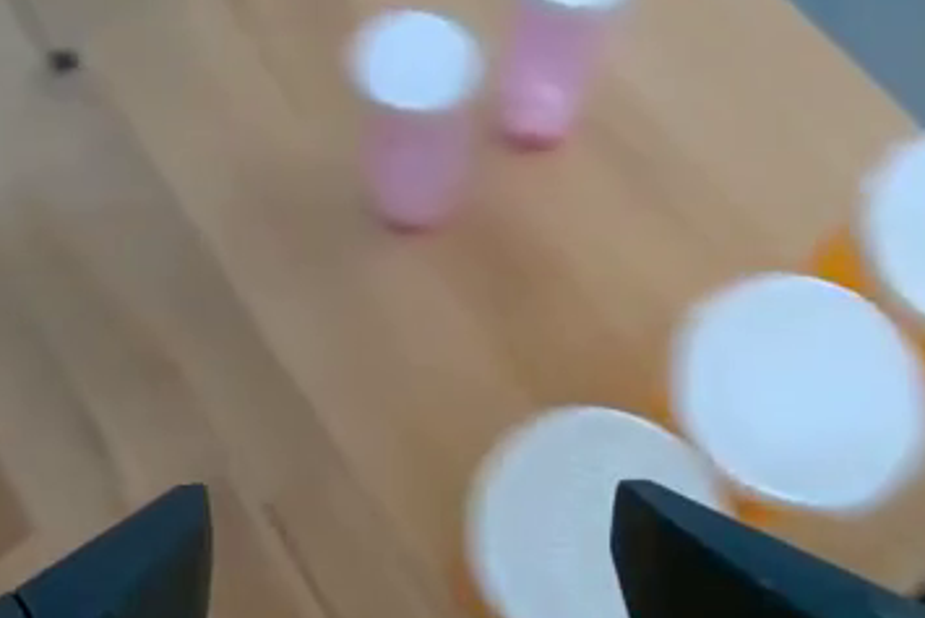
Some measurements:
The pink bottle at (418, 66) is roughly 2.4 cm across.
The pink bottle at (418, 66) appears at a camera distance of 18.7 cm.
